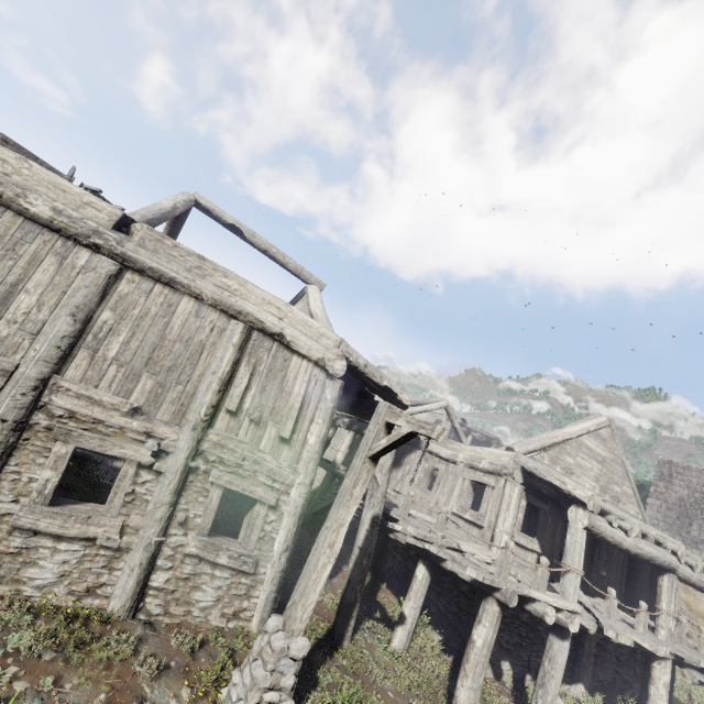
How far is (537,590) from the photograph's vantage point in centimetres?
761

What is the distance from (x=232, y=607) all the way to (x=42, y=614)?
287 cm

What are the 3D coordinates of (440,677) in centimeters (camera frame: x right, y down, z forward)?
(212, 778, 842)

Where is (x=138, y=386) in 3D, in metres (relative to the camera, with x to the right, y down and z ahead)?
(-3.65, 0.59, 6.00)

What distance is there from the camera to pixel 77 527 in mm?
5371

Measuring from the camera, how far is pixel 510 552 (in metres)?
7.47

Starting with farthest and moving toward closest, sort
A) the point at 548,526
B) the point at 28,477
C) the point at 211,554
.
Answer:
the point at 548,526, the point at 211,554, the point at 28,477

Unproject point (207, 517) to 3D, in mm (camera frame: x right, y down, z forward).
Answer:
(-2623, 3002, 6383)

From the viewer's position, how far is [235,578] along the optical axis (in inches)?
259

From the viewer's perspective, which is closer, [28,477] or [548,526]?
[28,477]

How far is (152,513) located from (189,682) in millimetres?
2426

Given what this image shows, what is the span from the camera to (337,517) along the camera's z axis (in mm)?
5320

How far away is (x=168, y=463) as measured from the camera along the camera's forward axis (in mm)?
6090

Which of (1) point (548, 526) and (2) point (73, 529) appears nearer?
(2) point (73, 529)

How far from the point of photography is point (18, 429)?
511cm

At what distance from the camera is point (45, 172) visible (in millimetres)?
5555

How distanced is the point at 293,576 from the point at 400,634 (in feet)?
9.81

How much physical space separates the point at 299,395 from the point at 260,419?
929 millimetres

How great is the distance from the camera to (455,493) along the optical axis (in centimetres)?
1232

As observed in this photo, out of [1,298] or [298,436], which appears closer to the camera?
[1,298]

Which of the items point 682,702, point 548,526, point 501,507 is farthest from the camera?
point 682,702

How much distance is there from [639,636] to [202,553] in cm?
1072

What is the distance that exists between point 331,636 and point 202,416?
549 cm
